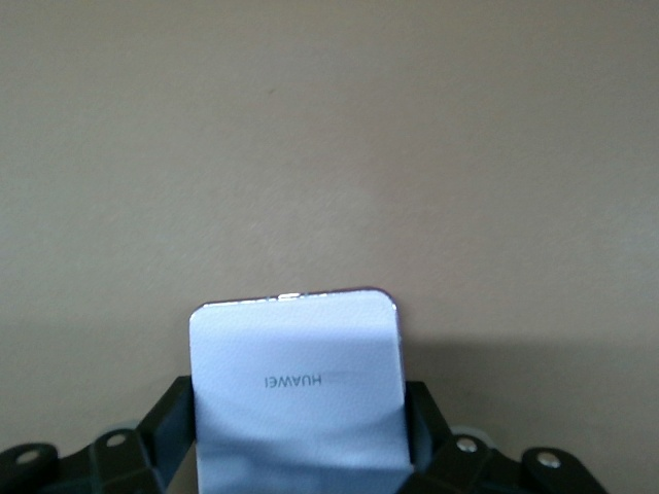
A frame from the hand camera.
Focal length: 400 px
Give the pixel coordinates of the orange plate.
I don't see an orange plate.
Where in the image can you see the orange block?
This image doesn't seem to have an orange block in it.
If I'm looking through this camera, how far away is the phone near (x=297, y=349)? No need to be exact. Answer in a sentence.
The picture puts the phone near (x=297, y=349) at a depth of 0.14 meters.
